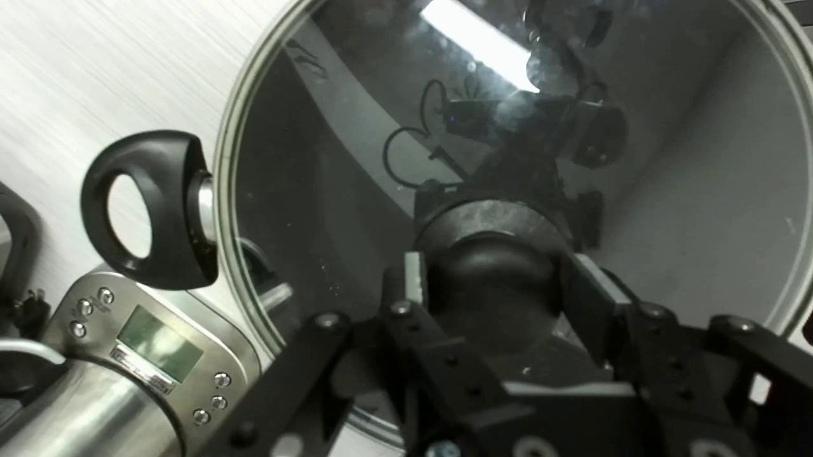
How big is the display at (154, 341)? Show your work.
Actual size ≈ 6.1 cm
Opposite edges: (127, 321), (191, 368)
Size in the image = √((191 - 127)² + (368 - 321)²) = 79 px
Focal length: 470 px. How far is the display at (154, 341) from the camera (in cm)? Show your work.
Depth = focal length · actual size / size in the image = 470 · 6.1 / 79 = 36.3 cm
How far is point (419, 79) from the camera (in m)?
0.183
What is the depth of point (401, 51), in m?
0.180
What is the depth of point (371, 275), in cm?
21.3
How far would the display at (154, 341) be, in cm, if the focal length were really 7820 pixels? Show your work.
Depth = focal length · actual size / size in the image = 7820 · 6.1 / 79 = 603.8 cm
